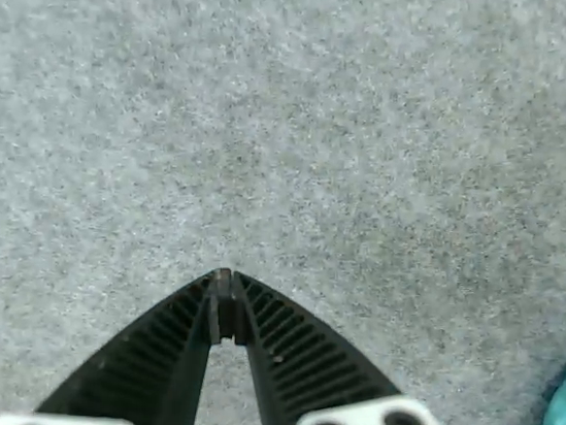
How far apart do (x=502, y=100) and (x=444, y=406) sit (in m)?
0.133

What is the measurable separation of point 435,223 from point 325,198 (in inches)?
1.84

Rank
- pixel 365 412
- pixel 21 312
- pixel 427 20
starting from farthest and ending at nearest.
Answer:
pixel 21 312 → pixel 427 20 → pixel 365 412

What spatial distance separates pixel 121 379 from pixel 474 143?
16.3 centimetres

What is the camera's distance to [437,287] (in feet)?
0.675

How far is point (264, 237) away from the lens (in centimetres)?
20.1

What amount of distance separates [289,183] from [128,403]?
0.420 feet

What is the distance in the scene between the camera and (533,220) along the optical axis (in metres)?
0.200

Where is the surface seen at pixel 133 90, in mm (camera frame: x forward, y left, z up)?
(189, 61, 50)

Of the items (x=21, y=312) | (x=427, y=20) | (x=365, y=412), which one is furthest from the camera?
(x=21, y=312)

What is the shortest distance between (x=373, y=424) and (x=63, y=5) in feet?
0.616

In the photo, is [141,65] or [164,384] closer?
[164,384]

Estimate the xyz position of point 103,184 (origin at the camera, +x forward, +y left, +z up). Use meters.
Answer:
(0.196, 0.077, 0.012)

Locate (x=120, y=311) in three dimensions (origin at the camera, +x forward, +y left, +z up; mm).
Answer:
(207, 72, -44)

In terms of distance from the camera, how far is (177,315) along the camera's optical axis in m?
0.111

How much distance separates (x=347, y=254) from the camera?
203 millimetres

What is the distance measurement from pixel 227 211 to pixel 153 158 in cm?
3.9

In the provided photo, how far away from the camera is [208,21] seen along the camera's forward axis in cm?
18.4

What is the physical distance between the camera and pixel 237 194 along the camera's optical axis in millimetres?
198

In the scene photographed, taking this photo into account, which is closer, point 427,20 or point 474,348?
point 427,20

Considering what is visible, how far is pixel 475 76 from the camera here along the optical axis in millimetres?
189

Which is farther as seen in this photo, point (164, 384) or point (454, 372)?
point (454, 372)

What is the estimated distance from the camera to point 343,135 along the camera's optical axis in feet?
0.633
